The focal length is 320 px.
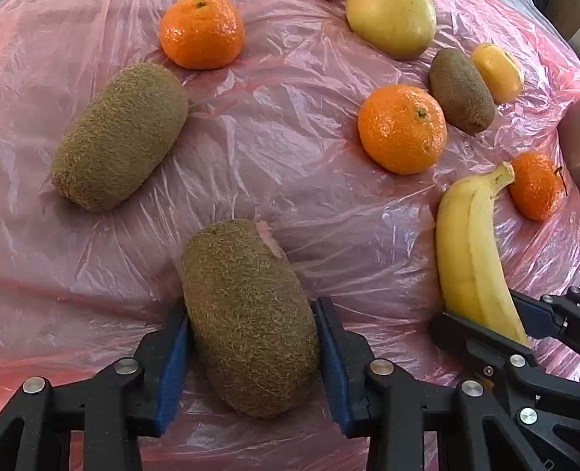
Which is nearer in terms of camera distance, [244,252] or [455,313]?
[244,252]

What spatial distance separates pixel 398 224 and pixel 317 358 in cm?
6.6

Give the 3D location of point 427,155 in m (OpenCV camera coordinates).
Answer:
(0.062, -0.035, 0.131)

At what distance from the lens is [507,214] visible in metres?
0.157

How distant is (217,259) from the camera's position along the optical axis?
9.0cm

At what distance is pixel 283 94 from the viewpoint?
14.1cm

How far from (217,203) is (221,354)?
0.186ft

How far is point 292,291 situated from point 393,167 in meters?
0.077

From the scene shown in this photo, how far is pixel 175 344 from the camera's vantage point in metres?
0.081

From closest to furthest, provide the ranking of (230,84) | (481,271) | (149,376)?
1. (149,376)
2. (481,271)
3. (230,84)

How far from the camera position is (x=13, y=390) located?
2.56 inches

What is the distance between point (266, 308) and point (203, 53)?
120 mm

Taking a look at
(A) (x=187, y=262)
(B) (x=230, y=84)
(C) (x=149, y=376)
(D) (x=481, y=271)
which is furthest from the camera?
(B) (x=230, y=84)

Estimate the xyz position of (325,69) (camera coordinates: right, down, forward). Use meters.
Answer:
(0.021, -0.088, 0.153)

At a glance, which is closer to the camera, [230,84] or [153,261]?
[153,261]

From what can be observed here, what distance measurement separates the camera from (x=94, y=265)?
3.63 inches

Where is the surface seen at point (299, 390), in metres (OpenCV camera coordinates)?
(0.004, 0.045, 0.086)

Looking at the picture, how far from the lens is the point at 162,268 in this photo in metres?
0.102

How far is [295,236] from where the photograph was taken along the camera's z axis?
4.70 inches

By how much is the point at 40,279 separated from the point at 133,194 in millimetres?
48

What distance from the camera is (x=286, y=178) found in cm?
12.6

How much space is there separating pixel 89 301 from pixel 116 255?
0.019 meters

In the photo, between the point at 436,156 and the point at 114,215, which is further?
the point at 436,156
